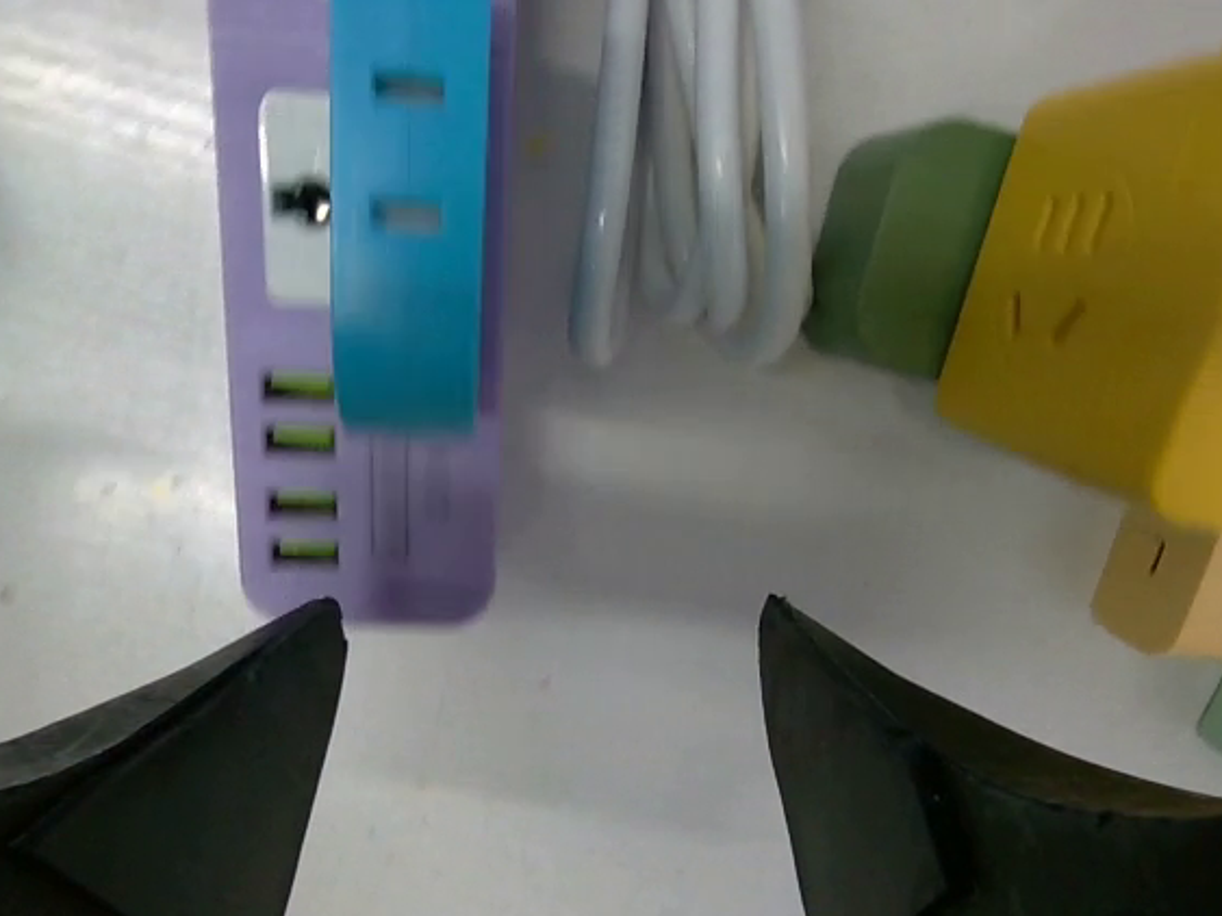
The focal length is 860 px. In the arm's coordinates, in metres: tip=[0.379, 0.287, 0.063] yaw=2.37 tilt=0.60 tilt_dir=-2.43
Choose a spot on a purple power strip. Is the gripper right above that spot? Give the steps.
Purple power strip: pixel (413, 530)
Going straight down, the gripper lands at: (544, 541)
Gap right in the image ≈ -0.025 m
Gap up in the image ≈ 0.012 m
Image right, in the arm's axes = (cos(yaw), sin(yaw)) = (cos(2.37), sin(2.37)) = (-0.717, 0.697)
Image up, in the arm's axes = (-sin(yaw), cos(yaw)) = (-0.697, -0.717)
Move = gap right × image right + gap up × image up = -0.025 × (-0.717, 0.697) + 0.012 × (-0.697, -0.717) = (0.010, -0.026) m
Goal = tip + move = (0.379, 0.287) + (0.010, -0.026) = (0.389, 0.261) m
Length of the move = √(0.010² + (-0.026)²) = 0.028 m
Lined up (within 0.02 m)? 0.028 ≥ 0.02, so no
